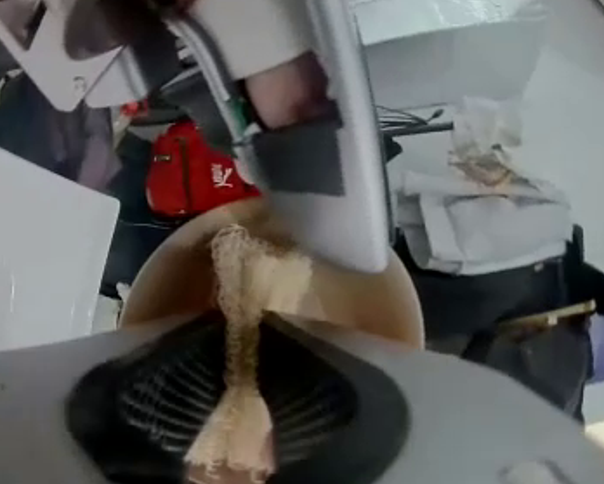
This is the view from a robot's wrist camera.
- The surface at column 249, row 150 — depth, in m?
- Somewhere near 0.073 m.
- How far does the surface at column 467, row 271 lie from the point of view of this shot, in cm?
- The camera is 49.3 cm from the surface at column 467, row 271.
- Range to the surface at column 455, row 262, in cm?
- That's 49.2 cm.
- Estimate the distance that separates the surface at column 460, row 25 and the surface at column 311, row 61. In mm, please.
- Around 837 mm, point to point.
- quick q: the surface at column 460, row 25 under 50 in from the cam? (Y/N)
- Y
